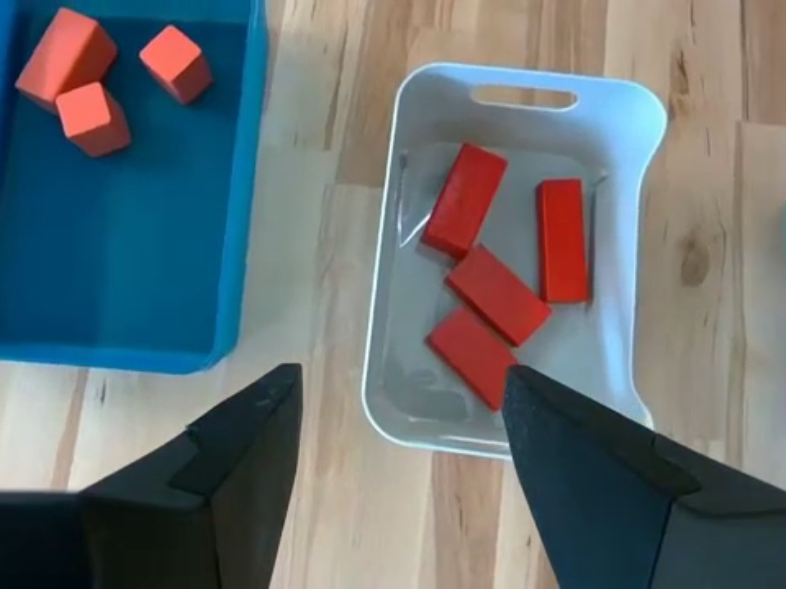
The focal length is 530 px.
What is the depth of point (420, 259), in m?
0.337
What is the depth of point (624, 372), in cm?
27.6
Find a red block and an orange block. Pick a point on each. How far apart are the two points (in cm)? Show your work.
Red block: pixel (478, 170), depth: about 31.2 cm
Orange block: pixel (74, 54), depth: about 33.1 cm
Difference in the image plane: about 26.2 cm
Depth difference = 33.1 - 31.2 = 1.9 cm
Distance = sqrt(difference in the image plane^2 + depth difference^2) = sqrt(26.2^2 + 1.9^2) = 26.3 cm
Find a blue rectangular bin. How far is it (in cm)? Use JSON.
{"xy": [67, 254], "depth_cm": 34.5}
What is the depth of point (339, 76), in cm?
35.8
